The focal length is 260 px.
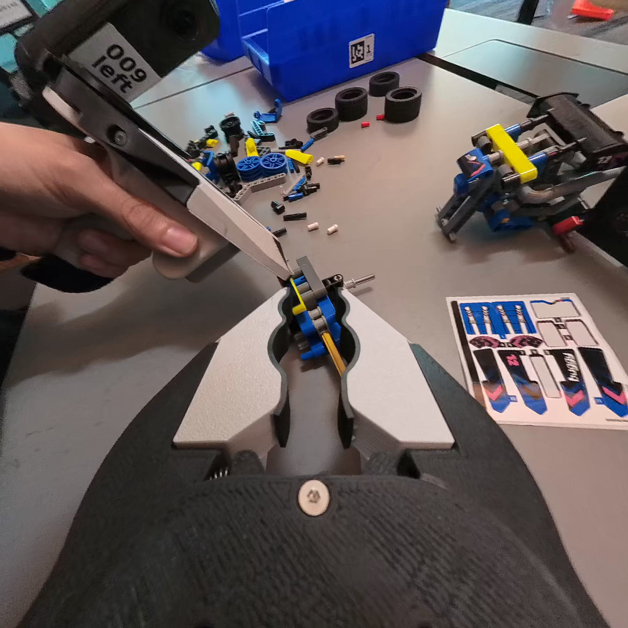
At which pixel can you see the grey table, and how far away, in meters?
(401, 237), 0.228 meters

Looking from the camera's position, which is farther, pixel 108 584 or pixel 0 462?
pixel 0 462

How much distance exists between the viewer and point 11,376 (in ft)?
0.717

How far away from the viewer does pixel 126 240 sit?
0.549 ft

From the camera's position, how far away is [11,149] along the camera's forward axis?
0.398 feet

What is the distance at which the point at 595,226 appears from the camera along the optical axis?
18.2cm

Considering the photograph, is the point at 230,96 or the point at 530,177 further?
the point at 230,96

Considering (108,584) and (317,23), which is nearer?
(108,584)

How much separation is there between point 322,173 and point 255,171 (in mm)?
79

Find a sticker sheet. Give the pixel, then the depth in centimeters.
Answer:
(540, 360), 15.6 centimeters

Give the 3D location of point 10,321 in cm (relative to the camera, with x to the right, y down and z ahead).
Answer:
(-29.3, 0.7, 25.4)

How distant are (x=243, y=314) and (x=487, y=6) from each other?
4235 millimetres

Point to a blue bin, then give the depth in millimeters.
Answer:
[322, 44], 376 millimeters

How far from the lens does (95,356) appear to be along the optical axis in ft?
0.707

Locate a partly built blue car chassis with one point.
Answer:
(530, 183)

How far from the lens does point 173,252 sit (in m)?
0.142

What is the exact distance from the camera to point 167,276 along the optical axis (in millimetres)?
153

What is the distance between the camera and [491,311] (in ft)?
0.585

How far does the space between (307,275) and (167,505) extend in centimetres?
13.2

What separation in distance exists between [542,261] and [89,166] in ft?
0.936

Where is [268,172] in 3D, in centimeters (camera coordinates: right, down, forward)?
(-5.2, -16.2, 30.2)
